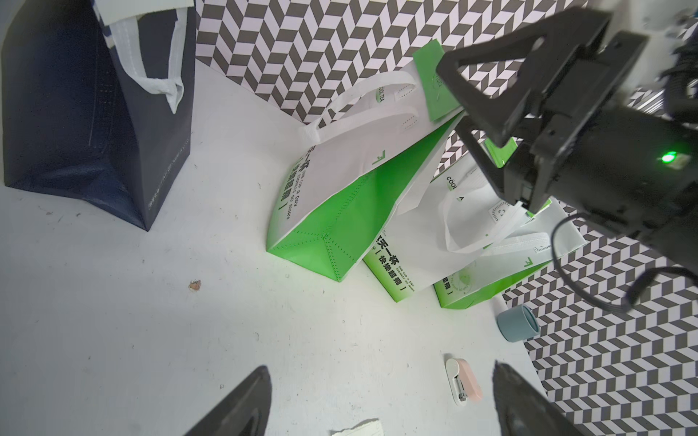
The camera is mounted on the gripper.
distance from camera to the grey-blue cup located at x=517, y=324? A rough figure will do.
~54 centimeters
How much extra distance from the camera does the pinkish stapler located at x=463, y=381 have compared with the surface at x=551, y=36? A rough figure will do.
~25 centimeters
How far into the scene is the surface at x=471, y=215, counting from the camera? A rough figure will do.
~31 centimeters
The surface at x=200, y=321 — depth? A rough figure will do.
~24 centimeters
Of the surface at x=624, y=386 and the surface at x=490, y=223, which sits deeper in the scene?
the surface at x=624, y=386
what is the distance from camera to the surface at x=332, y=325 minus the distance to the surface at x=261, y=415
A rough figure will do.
~23 centimeters
